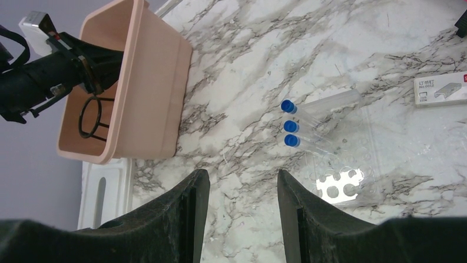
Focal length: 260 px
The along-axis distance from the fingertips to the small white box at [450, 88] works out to 13 centimeters.
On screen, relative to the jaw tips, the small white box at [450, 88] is higher.
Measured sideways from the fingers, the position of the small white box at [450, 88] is 21 centimeters right.
